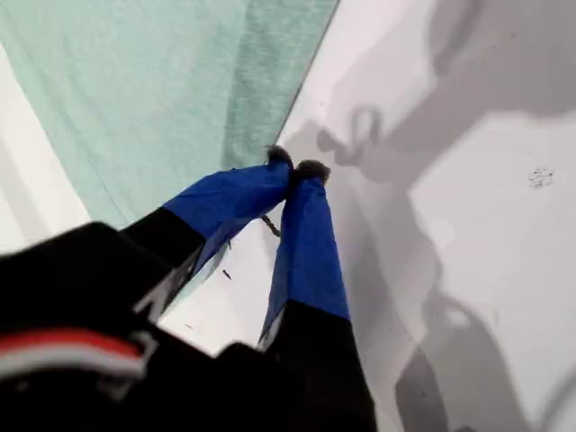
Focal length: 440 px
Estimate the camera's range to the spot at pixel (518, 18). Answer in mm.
118 mm from the camera.
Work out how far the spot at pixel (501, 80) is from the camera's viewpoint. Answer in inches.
Approximately 5 in.
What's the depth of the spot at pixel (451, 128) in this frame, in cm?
Around 14 cm.
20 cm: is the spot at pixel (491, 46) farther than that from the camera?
No
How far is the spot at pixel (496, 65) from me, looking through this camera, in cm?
Looks like 12 cm.
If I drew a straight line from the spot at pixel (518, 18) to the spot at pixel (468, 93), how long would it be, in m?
0.02 m
